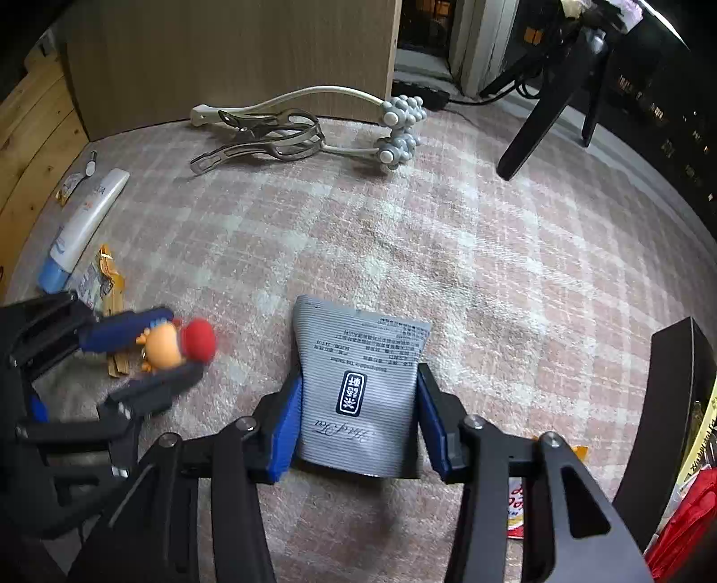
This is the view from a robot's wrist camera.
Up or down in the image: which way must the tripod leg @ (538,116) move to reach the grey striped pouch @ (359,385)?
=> down
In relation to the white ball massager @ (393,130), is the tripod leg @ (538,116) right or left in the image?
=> right
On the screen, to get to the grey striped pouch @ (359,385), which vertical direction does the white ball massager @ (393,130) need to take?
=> down
